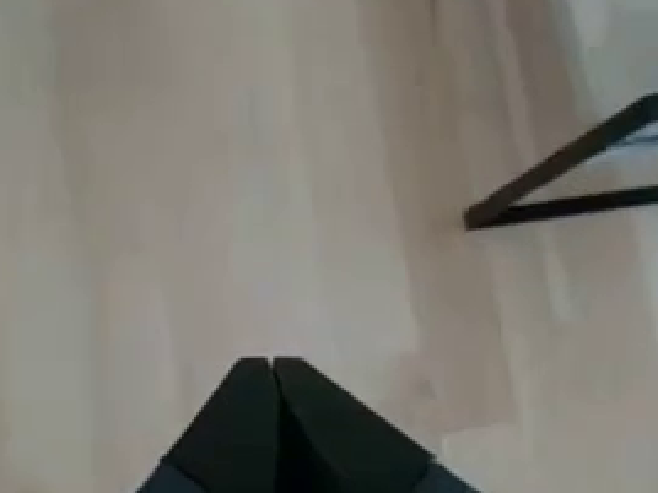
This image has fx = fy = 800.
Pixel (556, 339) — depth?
About 48.7 centimetres from the camera.
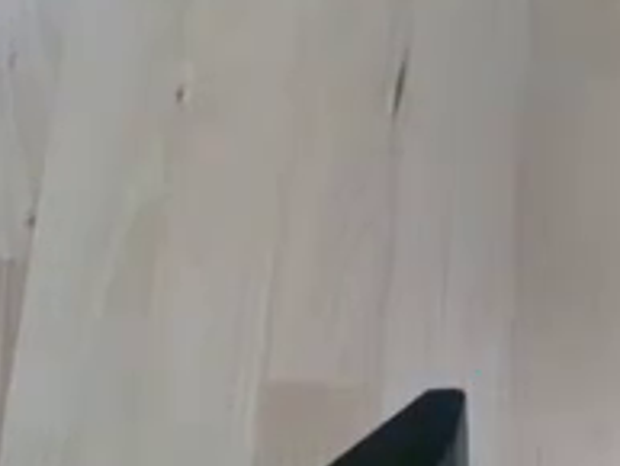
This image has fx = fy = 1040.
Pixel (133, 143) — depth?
About 44.3 centimetres from the camera.
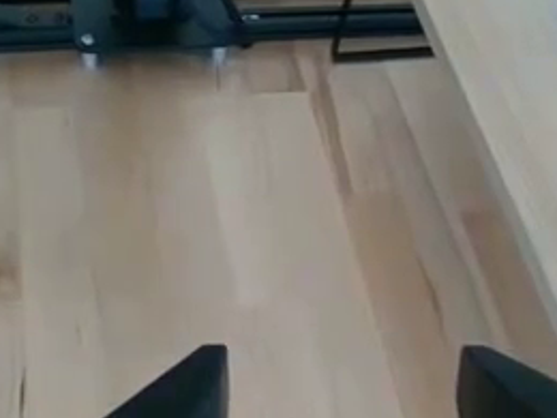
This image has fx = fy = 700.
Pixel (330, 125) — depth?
About 58.0 centimetres from the camera.
